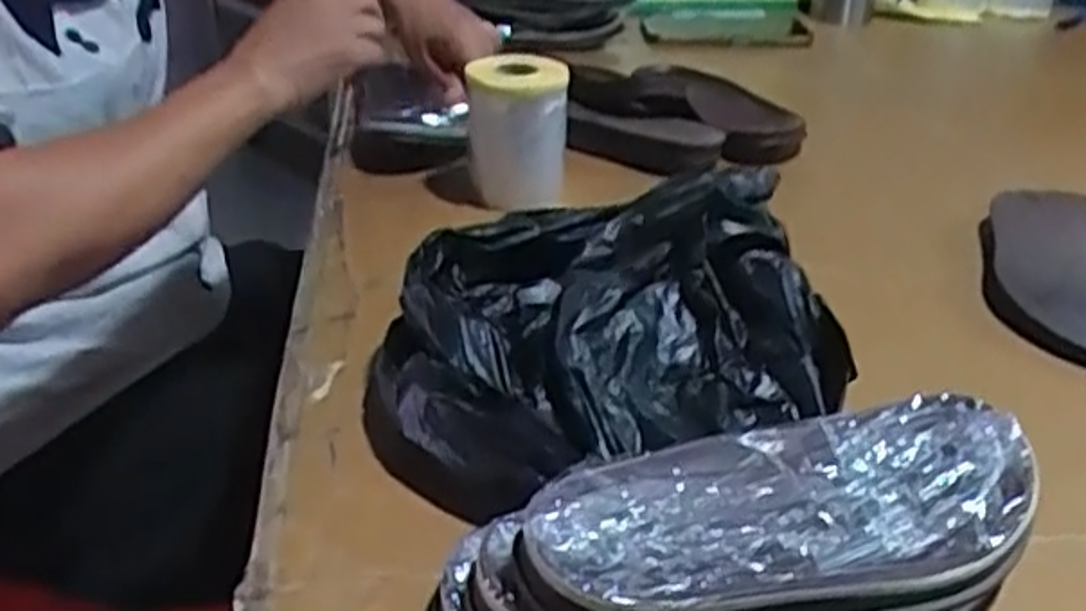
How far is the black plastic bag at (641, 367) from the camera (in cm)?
49.7
